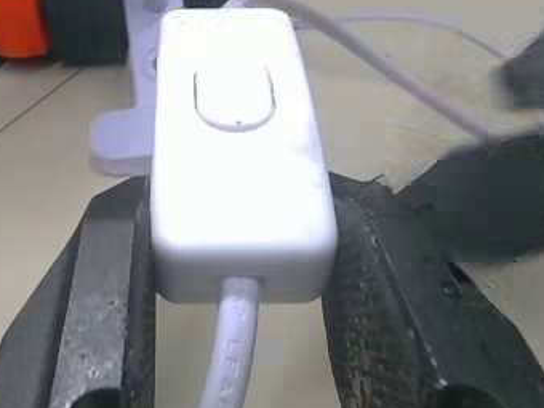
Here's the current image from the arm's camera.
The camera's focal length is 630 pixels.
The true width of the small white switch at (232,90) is 1 centimeter.
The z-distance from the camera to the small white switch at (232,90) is 9 centimeters.
